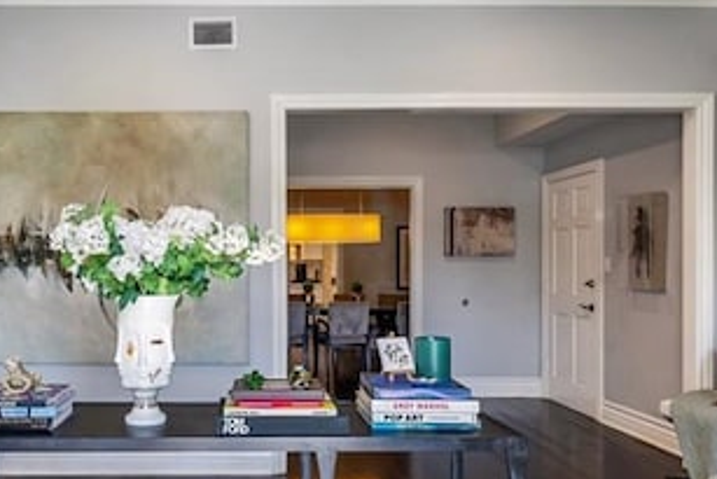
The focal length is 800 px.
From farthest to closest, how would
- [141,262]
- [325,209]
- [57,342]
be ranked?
1. [325,209]
2. [57,342]
3. [141,262]

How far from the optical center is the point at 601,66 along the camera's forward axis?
5.11 m

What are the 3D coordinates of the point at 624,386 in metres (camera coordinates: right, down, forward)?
(2.05, 1.17, 6.49)

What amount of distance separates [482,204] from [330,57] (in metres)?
3.66

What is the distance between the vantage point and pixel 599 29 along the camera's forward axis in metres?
5.12

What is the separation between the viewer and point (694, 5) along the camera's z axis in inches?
204

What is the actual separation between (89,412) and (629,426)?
16.5ft

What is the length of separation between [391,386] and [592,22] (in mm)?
3606

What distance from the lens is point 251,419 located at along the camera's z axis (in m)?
2.10

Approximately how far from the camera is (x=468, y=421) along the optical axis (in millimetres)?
2175

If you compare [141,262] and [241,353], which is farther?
[241,353]

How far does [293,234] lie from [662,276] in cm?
387

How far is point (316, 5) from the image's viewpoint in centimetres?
487

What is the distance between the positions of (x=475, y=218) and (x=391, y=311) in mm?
1577

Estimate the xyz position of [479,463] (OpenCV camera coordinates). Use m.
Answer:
(0.78, 1.47, 5.23)

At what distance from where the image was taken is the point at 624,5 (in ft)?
16.8

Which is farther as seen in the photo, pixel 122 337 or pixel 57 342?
pixel 57 342

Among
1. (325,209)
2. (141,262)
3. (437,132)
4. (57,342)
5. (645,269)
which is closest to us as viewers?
(141,262)

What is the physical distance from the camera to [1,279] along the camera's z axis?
179 inches

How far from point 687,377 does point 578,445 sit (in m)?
1.06

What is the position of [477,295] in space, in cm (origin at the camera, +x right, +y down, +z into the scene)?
(116, 58, 815)

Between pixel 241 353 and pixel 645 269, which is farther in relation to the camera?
pixel 645 269

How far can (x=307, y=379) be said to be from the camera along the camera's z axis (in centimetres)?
237
